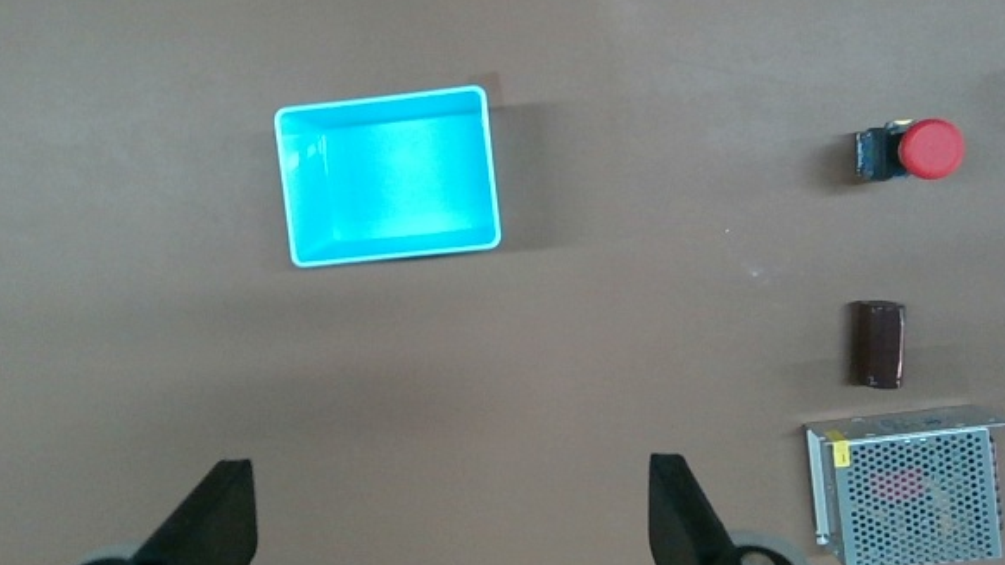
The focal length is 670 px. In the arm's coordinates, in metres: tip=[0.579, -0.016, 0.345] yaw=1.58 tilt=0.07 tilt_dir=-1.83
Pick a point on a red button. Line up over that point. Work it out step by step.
Red button: at (931, 147)
Going straight down, the gripper lands at: (516, 268)
Gap right in the image ≈ 0.270 m
Gap up in the image ≈ 0.086 m
Image right, in the arm's axes = (cos(yaw), sin(yaw)) = (cos(1.58), sin(1.58)) = (-0.009, 1.000)
Image up, in the arm's axes = (-sin(yaw), cos(yaw)) = (-1.000, -0.009)
Move = gap right × image right + gap up × image up = 0.270 × (-0.009, 1.000) + 0.086 × (-1.000, -0.009) = (-0.088, 0.269) m
Target = tip + move = (0.579, -0.016) + (-0.088, 0.269) = (0.491, 0.253) m
Length of the move = √((-0.088)² + 0.269²) = 0.283 m
Lined up before the move (within 0.02 m)? 0.283 ≥ 0.02, so no
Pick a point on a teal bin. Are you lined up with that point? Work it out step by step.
Teal bin: at (385, 177)
Going straight down, the gripper lands at: (516, 268)
Gap right in the image ≈ -0.099 m
Gap up in the image ≈ 0.072 m
Image right, in the arm's axes = (cos(yaw), sin(yaw)) = (cos(1.58), sin(1.58)) = (-0.009, 1.000)
Image up, in the arm's axes = (-sin(yaw), cos(yaw)) = (-1.000, -0.009)
Move = gap right × image right + gap up × image up = -0.099 × (-0.009, 1.000) + 0.072 × (-1.000, -0.009) = (-0.071, -0.100) m
Target = tip + move = (0.579, -0.016) + (-0.071, -0.100) = (0.508, -0.116) m
Length of the move = √((-0.071)² + (-0.100)²) = 0.123 m
Lined up (within 0.02 m)? 0.123 ≥ 0.02, so no
